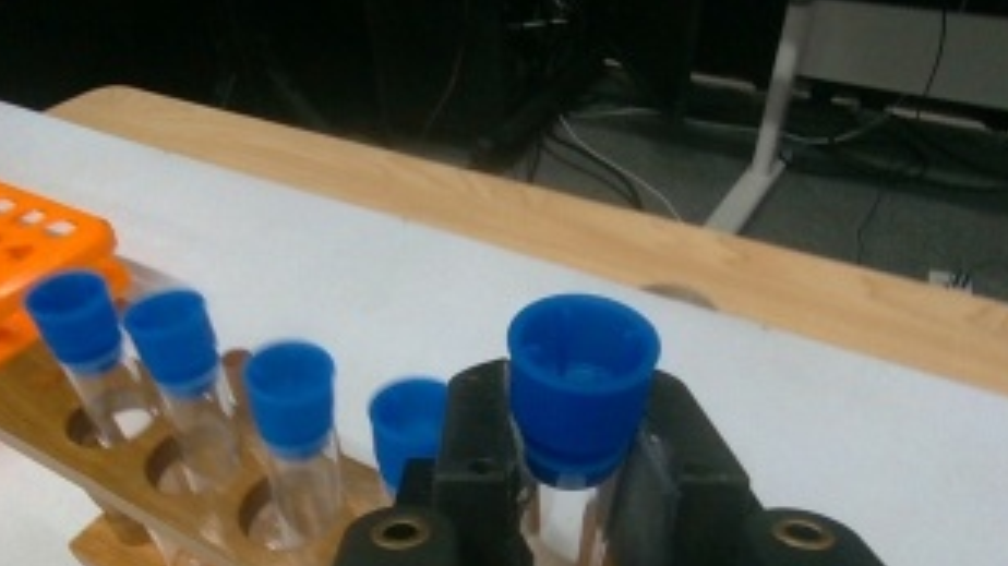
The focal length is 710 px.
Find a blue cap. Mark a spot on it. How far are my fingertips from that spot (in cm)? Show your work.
Where the fingertips would meet: pixel (545, 426), depth ≈ 11.2 cm
Blue cap: pixel (584, 345), depth ≈ 7.2 cm
Forward = object depth − fingertip depth = 7.2 − 11.2 = -4.0 cm
Right of the fingertips ≈ 0.1 cm
Down from the fingertips ≈ -1.1 cm
Total distance = √(forward² + right² + down²) = √((-4.0)² + 0.1² + (-1.1)²) = 4.1 cm
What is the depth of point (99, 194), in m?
0.437
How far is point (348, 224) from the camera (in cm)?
40.0
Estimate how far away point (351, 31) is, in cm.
149.8
